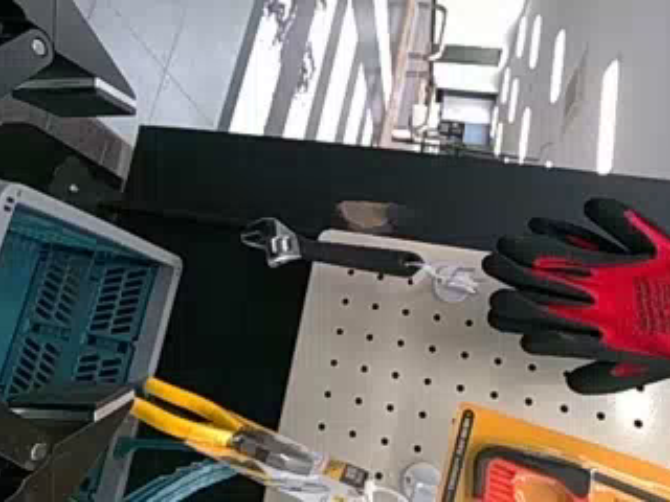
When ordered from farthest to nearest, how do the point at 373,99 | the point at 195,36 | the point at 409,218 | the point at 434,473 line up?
the point at 373,99 > the point at 195,36 > the point at 409,218 > the point at 434,473

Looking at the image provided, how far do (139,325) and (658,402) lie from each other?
1.485ft

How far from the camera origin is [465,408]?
0.325 m

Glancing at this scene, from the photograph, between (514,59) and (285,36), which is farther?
(514,59)

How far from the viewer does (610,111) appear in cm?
221.6

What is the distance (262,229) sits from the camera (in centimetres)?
38.3

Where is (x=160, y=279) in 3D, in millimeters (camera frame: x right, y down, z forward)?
(-164, 26, 425)

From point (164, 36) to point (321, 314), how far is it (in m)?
1.258

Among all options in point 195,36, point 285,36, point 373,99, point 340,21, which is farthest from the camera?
point 373,99

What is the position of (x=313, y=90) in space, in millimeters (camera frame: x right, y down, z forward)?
(-118, -858, 2418)

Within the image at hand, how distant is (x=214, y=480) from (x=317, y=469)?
7.4 centimetres

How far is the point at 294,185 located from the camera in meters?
0.493

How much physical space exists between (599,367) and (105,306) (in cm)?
41.6

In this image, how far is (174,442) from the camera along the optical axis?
0.384 metres

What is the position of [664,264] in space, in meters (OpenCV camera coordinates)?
(0.225, 0.009, 0.305)

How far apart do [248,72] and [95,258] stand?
1.556m

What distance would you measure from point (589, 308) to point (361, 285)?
7.86 inches

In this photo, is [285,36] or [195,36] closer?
[195,36]

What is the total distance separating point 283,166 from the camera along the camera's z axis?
500 mm

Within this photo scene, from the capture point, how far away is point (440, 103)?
2900mm

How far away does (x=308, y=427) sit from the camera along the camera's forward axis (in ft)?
1.348

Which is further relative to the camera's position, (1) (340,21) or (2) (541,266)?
(1) (340,21)

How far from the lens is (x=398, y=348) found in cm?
41.5
